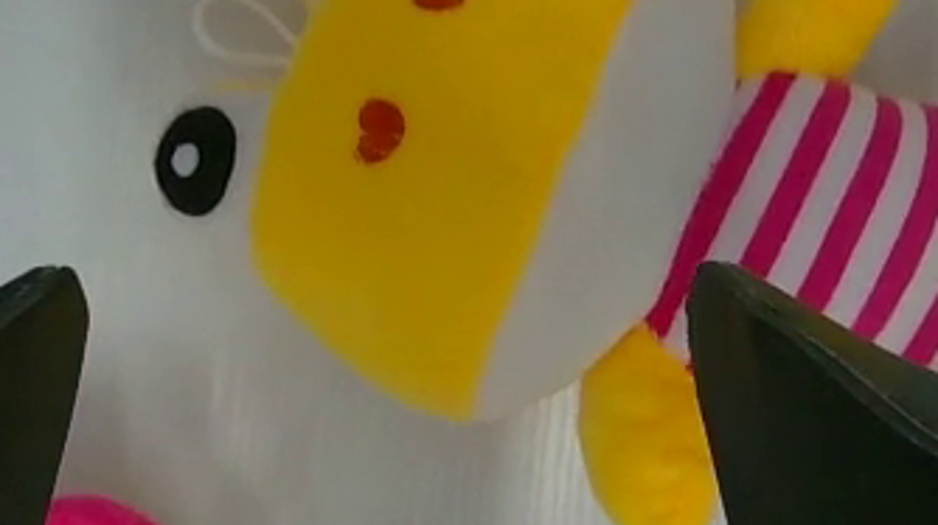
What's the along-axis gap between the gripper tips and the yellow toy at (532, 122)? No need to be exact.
Approx. 2 inches.
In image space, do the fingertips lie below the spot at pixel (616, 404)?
No.
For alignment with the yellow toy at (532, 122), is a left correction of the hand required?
no
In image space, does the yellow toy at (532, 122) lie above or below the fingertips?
Above.
